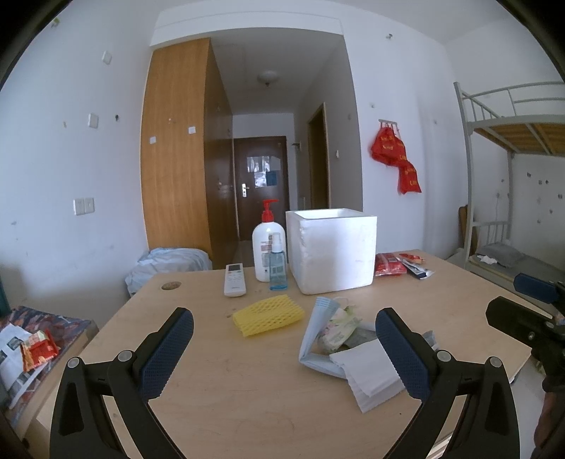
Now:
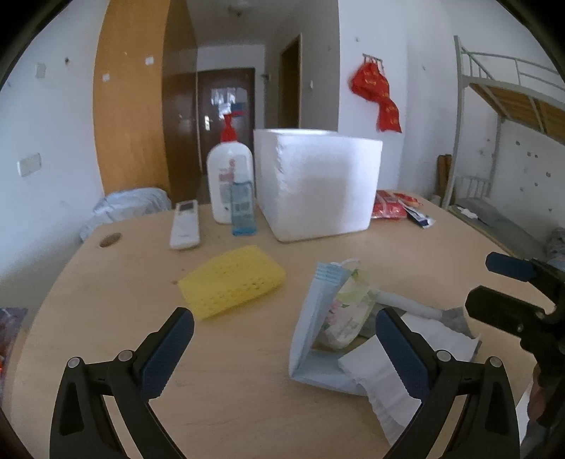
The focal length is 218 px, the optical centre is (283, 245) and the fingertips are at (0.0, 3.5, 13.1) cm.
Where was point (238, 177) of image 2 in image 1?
[274, 248]
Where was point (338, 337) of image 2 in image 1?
[330, 341]
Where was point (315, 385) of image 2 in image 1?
[314, 368]
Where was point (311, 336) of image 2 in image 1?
[313, 340]
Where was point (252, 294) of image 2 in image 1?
[282, 323]
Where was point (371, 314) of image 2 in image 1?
[354, 332]
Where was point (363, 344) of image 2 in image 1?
[348, 349]
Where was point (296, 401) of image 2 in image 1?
[302, 380]
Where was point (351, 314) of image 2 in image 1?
[340, 330]
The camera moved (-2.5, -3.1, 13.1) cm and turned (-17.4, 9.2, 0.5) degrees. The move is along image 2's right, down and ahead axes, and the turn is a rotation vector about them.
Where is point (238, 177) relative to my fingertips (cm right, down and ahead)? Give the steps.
Same point in image 1: (274, 248)
Lens distortion: small
With the camera's turn undone = (274, 248) rotated by (17.4, -9.2, -0.5) degrees = (237, 179)
Shift in y = 179 - 177 = 2 px, too small to triangulate
Depth ≈ 31.1 cm
Right of the camera ≈ -6.8 cm
Down from the camera ≈ -10.3 cm
From the fingertips = (right, down, depth) - fingertips = (-6.8, -10.3, 31.1) - (0.0, 3.5, 13.1) = (-6.8, -13.8, 18.0) cm
Between the fingers? no
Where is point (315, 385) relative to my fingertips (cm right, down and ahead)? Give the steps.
Same point in image 1: (314, 368)
Lens distortion: noticeable, but triangulation still works here
With the camera's turn undone = (314, 368) rotated by (17.4, -9.2, -0.5) degrees = (278, 291)
Shift in y = 291 - 385 = -94 px
Pixels from centre = 291 - 245 = 46 px
Depth = (focal length * move down - pixels from centre * move ahead) / shift = (218 * (-3.1) - 46 * 13.1) / (-94) = (-675.8 - 602.6) / (-94) = -1278.4 / (-94) = 13.6 cm
Right of the camera ≈ 2.3 cm
Down from the camera ≈ 10.3 cm
From the fingertips = (right, down, depth) - fingertips = (2.3, 10.3, 13.6) - (0.0, 3.5, 13.1) = (2.3, 6.8, 0.5) cm
Between the fingers? no
